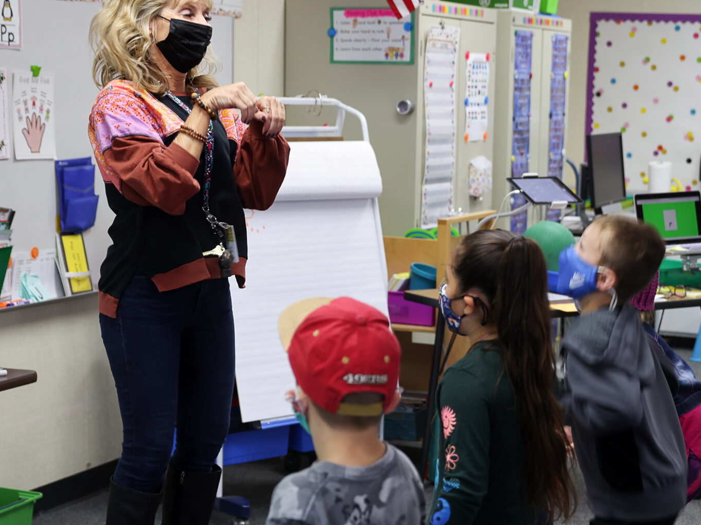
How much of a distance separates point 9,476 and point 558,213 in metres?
3.12

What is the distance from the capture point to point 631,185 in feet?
24.8

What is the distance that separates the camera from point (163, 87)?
2619 millimetres

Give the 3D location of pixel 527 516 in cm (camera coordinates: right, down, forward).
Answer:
(30, 44, 198)

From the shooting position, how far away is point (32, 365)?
4.04m

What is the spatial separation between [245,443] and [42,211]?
108cm

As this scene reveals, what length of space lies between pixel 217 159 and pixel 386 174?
2414mm

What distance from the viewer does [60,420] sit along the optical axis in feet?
13.7

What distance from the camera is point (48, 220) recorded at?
4.03 metres

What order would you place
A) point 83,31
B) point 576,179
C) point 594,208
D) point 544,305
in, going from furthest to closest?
1. point 576,179
2. point 594,208
3. point 83,31
4. point 544,305

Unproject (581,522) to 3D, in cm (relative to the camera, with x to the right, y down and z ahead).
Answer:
(80, 90, 397)

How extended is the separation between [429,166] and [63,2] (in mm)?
1689

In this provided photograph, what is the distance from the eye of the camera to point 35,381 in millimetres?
3763

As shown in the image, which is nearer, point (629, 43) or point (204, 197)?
point (204, 197)

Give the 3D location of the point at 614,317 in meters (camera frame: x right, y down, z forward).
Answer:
(0.50, 0.10, 2.17)

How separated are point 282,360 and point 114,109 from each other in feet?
5.62

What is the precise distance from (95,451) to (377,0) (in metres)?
2.11

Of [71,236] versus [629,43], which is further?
[629,43]

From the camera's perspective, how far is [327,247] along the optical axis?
408 cm

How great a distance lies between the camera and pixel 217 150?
2591 millimetres

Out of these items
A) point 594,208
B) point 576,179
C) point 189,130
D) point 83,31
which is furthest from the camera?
point 576,179

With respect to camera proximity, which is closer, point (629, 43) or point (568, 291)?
point (568, 291)

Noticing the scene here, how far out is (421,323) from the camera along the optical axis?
4.50 m
